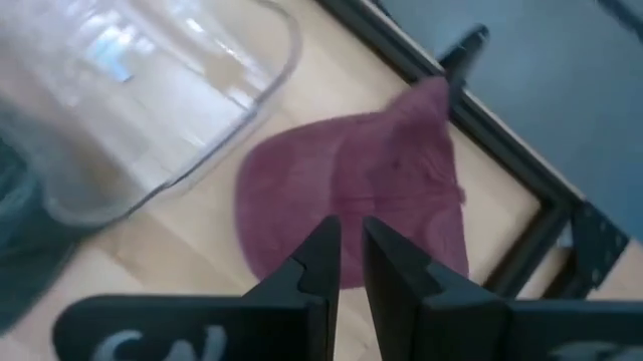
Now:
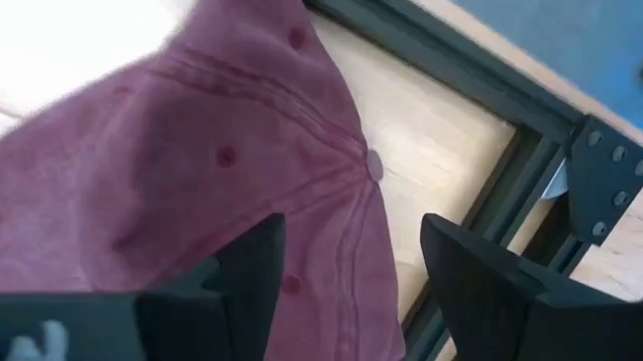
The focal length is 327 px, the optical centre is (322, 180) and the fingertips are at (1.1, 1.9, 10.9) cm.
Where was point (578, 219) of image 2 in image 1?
[581, 265]
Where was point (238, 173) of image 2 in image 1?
[398, 176]
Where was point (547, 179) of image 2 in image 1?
[558, 232]
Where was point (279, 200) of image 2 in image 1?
[410, 197]
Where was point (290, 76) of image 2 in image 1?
[434, 136]
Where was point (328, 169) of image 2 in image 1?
[438, 189]
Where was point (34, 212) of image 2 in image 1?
[309, 160]
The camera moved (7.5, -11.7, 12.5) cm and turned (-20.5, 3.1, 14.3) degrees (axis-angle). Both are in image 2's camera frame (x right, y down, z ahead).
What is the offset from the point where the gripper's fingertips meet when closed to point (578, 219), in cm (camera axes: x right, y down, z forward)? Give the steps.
In image 1: (581, 265)
Lens distortion: small
With the camera's turn undone = (581, 265) rotated by (20.5, -3.1, -14.3) degrees = (553, 84)
Parallax in y = 84 - 219 = -135 px
Pixels from centre = 84 - 180 = -96 px
Depth = (focal length × move down - pixels from centre × move ahead) / parallax = (327 × (-11.7) - (-96) × 12.5) / (-135) = (-3825.9 - (-1200)) / (-135) = -2625.9 / (-135) = 19.5 cm
Right of the camera ≈ 15.4 cm
Down from the camera ≈ 2.4 cm
Offset = (right, down, depth) - fingertips = (15.4, 2.4, 19.5) - (1.1, 1.9, 10.9) = (14.3, 0.5, 8.6) cm
Between the fingers? no
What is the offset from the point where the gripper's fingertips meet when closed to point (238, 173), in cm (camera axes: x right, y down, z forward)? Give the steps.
In image 1: (398, 176)
Lens distortion: small
With the camera's turn undone = (398, 176) rotated by (20.5, -3.1, -14.3) degrees = (366, 37)
Parallax in y = 37 - 173 = -136 px
Pixels from centre = 37 - 180 = -143 px
Depth = (focal length × move down - pixels from centre × move ahead) / parallax = (327 × (-11.7) - (-143) × 12.5) / (-136) = (-3825.9 - (-1787.5)) / (-136) = -2038.4 / (-136) = 15.0 cm
Right of the camera = (x - centre x) × depth / focal length = (238 - 322) × 15.0 / 327 = -3.9 cm
Down from the camera = (y - centre y) × depth / focal length = (173 - 180) × 15.0 / 327 = -0.3 cm
Offset = (right, down, depth) - fingertips = (-3.9, -0.3, 15.0) - (1.1, 1.9, 10.9) = (-5.0, -2.2, 4.1) cm
Between the fingers? no
